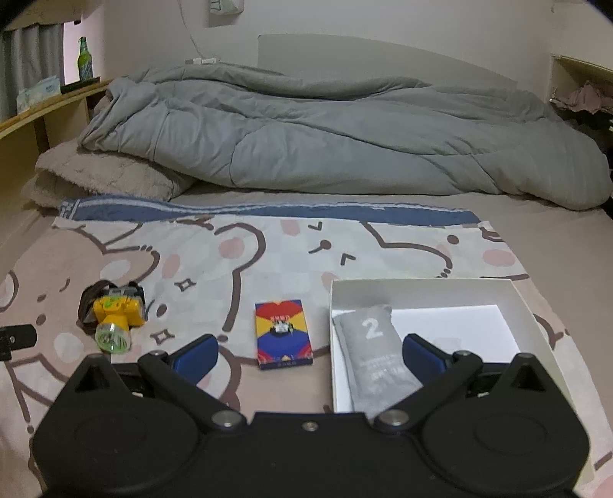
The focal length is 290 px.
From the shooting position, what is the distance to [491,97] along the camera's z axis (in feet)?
2.535

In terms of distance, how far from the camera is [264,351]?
298 mm

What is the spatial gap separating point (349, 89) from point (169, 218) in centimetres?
69.8

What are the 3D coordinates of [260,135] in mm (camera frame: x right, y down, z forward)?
(-124, -309, 623)

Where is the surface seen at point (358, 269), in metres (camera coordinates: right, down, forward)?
(0.068, 0.007, 0.424)

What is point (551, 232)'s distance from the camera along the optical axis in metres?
0.555

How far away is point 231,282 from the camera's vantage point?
15.68 inches

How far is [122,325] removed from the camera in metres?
0.300

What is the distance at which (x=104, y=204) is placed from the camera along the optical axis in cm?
48.9

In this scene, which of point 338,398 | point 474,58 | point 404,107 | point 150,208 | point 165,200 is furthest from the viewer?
point 474,58

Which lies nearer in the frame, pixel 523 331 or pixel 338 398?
pixel 338 398

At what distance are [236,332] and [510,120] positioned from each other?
1124 mm

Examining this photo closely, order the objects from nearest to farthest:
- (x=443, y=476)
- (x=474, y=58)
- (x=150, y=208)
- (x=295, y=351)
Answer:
(x=443, y=476) < (x=295, y=351) < (x=150, y=208) < (x=474, y=58)

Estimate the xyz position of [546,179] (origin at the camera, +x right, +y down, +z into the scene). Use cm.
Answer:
(72.4, -26.5, 63.3)

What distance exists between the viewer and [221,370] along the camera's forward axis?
0.289 metres

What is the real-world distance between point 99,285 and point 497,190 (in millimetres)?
942

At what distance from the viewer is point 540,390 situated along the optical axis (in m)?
0.058

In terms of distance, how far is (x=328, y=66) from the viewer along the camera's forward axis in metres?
0.897

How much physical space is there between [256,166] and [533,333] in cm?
61.0

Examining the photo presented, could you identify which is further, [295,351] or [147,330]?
[147,330]

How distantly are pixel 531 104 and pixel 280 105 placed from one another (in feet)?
3.337

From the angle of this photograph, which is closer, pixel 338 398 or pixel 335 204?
pixel 338 398

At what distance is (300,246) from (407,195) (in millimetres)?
360
